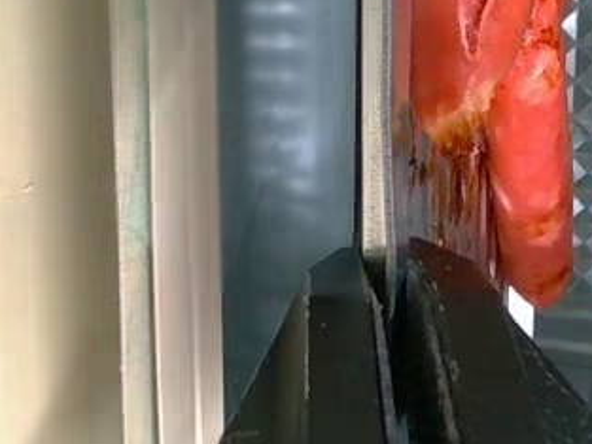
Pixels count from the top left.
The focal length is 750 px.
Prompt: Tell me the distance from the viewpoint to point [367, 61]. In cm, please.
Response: 8.3 centimeters

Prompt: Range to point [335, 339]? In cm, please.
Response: 7.1 centimeters

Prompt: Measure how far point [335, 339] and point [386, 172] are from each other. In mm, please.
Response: 23 millimeters

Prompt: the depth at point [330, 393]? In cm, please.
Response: 6.5 centimeters

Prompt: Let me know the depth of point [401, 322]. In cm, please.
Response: 8.4 centimeters

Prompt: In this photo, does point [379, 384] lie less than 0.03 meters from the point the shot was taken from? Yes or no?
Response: no

